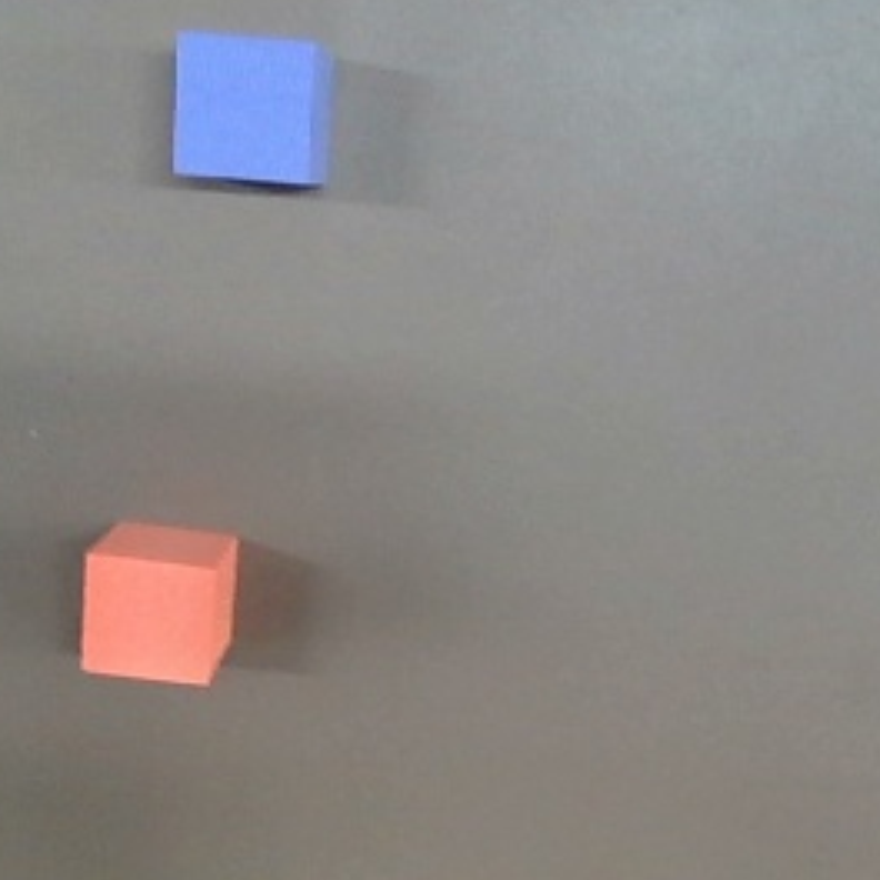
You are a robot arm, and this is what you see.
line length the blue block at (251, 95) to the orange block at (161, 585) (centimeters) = 23
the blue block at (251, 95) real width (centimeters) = 7
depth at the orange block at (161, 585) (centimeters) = 62
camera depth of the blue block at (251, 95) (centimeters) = 56
